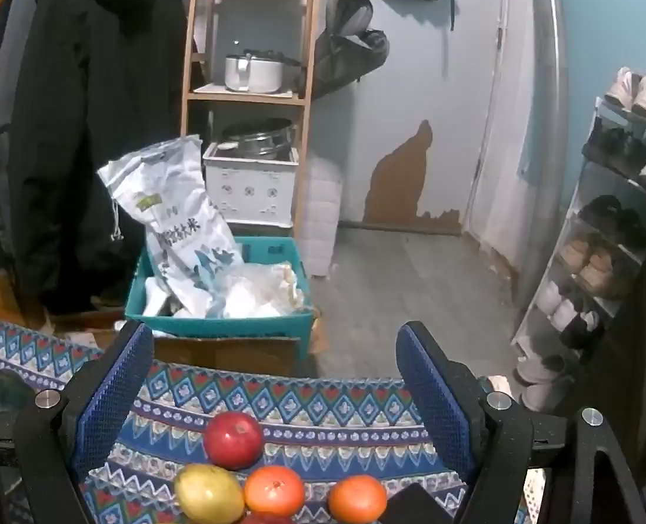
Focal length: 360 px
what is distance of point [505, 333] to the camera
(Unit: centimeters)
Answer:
124.7 cm
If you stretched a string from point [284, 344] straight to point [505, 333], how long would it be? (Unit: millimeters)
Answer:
965 mm
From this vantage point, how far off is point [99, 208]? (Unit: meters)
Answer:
0.659 m
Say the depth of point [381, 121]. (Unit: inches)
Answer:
61.8 in
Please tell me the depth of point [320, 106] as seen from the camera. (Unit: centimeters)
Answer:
105.6 cm
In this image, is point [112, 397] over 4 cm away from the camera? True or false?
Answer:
true
